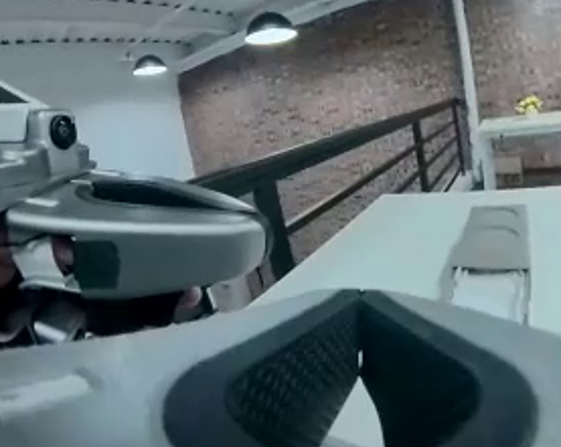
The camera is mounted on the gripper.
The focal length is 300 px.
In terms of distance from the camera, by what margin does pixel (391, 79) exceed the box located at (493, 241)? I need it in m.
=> 2.40 m
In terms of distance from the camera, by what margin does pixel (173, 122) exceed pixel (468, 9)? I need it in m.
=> 3.05 m
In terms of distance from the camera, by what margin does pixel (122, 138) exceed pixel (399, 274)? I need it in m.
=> 4.03 m
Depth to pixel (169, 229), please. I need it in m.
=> 0.12 m
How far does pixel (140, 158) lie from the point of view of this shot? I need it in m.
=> 4.83 m
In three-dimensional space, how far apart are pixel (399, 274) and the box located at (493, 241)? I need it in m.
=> 0.18 m
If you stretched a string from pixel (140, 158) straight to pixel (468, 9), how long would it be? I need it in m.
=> 5.01 m
